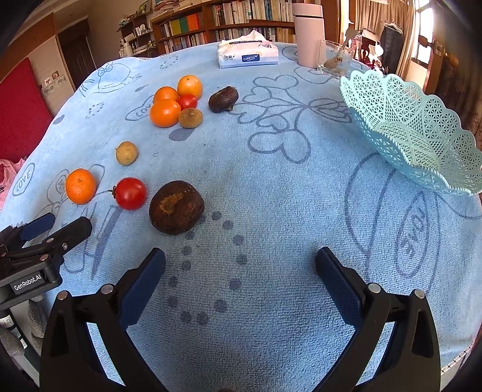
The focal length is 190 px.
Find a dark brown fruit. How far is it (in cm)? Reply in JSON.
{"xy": [176, 207], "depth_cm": 11.8}
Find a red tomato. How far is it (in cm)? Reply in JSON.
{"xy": [129, 192], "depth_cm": 13.0}
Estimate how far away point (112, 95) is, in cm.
32.9
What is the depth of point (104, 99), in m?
0.316
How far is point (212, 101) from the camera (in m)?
0.202
